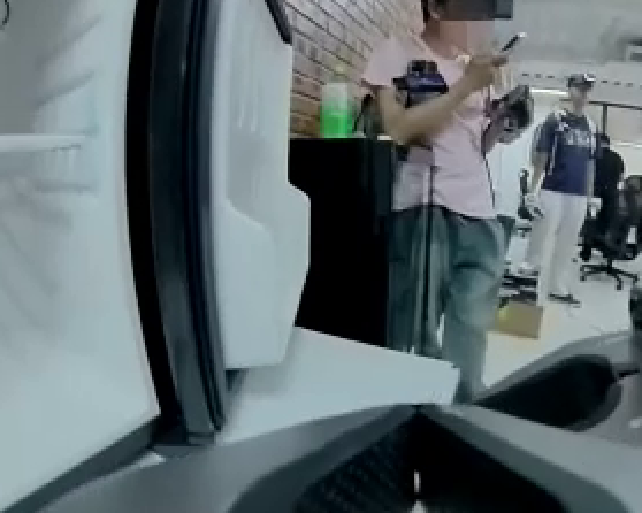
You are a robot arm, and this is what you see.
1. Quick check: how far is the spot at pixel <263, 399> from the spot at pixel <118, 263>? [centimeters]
21.4 centimeters
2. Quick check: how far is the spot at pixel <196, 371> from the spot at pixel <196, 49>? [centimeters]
22.9 centimeters
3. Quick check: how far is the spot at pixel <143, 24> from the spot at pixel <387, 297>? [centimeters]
61.6 centimeters
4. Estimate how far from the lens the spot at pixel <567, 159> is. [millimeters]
2037 millimeters
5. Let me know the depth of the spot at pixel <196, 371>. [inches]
10.5 inches
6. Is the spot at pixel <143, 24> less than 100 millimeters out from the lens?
No
